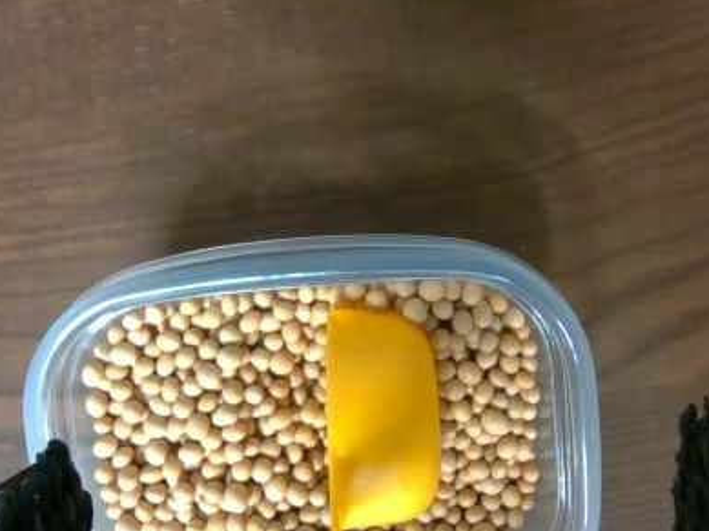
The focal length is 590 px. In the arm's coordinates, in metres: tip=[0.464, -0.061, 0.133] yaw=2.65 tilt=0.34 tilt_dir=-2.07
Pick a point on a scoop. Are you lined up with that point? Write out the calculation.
Scoop: pixel (381, 376)
Where the gripper would land: (363, 380)
Error right in the picture ≈ 0.005 m
Error up in the picture ≈ 0.001 m
Picture right, in the arm's axes = (cos(yaw), sin(yaw)) = (cos(2.65), sin(2.65)) = (-0.882, 0.472)
Picture up, in the arm's axes = (-sin(yaw), cos(yaw)) = (-0.472, -0.882)
Move = error right × picture right + error up × picture up = 0.005 × (-0.882, 0.472) + 0.001 × (-0.472, -0.882) = (-0.005, 0.001) m
New position = tip + move = (0.464, -0.061) + (-0.005, 0.001) = (0.459, -0.060) m
Distance to move = √((-0.005)² + 0.001²) = 0.005 m
Lined up (within 0.02 m)? 0.005 < 0.02, so yes
